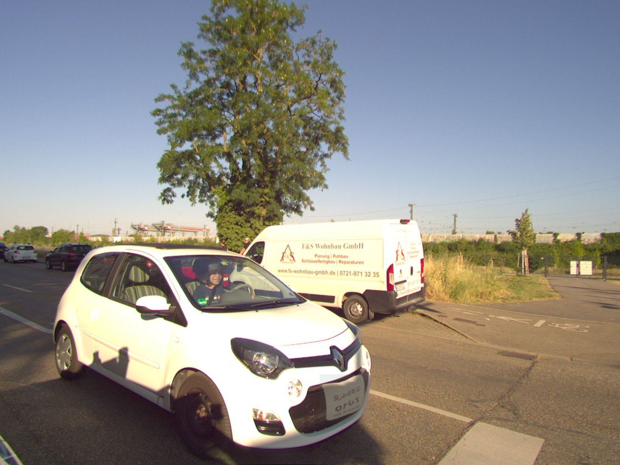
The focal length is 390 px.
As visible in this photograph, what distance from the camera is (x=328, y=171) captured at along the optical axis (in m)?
25.3

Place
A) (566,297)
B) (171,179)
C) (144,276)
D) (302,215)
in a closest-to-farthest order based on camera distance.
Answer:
(144,276) → (566,297) → (171,179) → (302,215)

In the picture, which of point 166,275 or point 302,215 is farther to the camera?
point 302,215

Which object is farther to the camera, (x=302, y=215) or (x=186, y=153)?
(x=302, y=215)

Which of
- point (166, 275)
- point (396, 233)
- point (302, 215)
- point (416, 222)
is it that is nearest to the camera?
point (166, 275)

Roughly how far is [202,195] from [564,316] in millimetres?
20262

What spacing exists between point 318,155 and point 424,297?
16632 millimetres

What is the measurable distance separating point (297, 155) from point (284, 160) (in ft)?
5.48

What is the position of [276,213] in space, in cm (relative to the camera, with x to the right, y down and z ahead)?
(-186, -103, 2102)

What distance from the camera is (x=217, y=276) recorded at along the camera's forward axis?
4.16 m

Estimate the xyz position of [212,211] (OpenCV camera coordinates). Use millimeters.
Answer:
(-6063, -1272, 23485)

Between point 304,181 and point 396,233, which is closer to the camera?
point 396,233

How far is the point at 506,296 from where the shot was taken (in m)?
14.9

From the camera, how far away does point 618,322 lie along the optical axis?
10.0 meters

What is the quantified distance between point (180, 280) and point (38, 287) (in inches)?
438

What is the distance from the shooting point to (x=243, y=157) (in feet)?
72.1

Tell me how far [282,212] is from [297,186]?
8.01ft

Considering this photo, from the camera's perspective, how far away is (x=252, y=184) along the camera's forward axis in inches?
816

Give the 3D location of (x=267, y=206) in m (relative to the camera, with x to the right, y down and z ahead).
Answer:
(-2.42, -1.45, 21.80)

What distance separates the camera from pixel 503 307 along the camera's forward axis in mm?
11740

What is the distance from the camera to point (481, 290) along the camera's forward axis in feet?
45.3

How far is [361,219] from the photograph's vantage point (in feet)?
32.2

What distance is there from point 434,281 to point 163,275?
1042 centimetres
